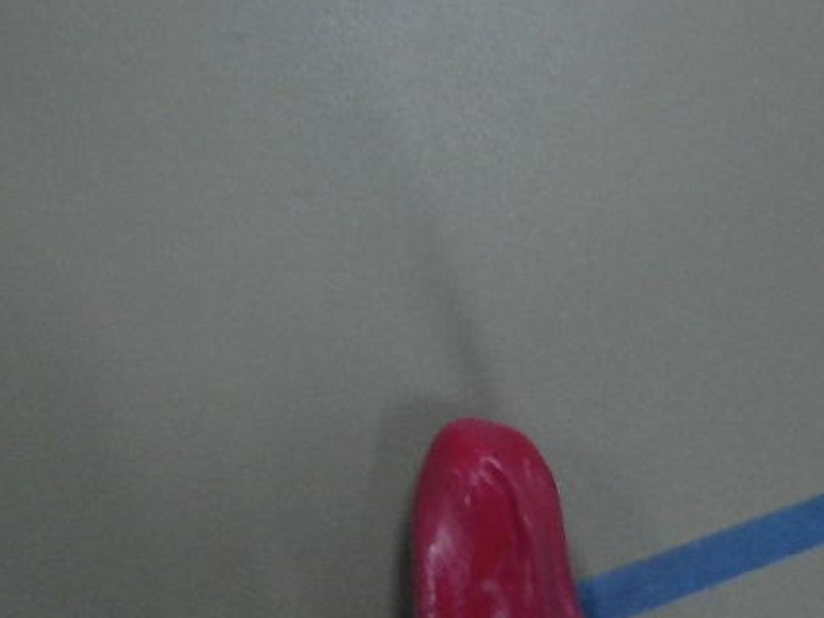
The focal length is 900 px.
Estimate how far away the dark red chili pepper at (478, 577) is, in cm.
16.3
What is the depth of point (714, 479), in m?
0.195
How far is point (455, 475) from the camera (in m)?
0.168
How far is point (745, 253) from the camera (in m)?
0.208
